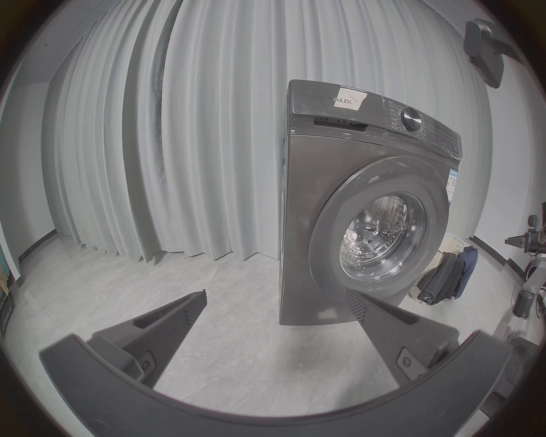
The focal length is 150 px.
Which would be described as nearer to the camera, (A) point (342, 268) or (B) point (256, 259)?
(A) point (342, 268)

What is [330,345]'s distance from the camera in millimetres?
470

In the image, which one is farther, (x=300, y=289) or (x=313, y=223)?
(x=300, y=289)

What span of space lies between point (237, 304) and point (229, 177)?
0.681 m

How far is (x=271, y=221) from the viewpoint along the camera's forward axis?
35.02 inches

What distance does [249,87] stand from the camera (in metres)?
0.651

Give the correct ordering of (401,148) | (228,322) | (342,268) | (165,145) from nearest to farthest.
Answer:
(401,148)
(342,268)
(228,322)
(165,145)

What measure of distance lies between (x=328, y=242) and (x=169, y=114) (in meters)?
1.018

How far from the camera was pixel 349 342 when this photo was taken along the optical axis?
46.5 centimetres

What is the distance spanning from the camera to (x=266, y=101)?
25.64 inches

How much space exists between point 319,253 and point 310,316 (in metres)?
0.352

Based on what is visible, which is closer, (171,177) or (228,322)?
(228,322)

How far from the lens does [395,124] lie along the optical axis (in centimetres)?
23.7

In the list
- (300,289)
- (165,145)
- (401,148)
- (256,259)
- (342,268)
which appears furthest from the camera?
(256,259)

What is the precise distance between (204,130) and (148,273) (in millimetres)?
982

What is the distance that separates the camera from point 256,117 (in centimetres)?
70.2

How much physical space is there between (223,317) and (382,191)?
0.775m

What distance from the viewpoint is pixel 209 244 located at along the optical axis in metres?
0.936

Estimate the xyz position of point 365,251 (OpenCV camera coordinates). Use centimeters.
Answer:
(34.0, 12.3, 47.7)

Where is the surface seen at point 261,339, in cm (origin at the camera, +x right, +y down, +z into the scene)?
(-4.4, 50.4, 50.8)

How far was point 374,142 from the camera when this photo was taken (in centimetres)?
26.4

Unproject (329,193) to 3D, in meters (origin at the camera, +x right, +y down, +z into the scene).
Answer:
(0.131, -0.057, 0.324)

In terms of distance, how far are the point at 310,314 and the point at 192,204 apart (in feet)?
2.928
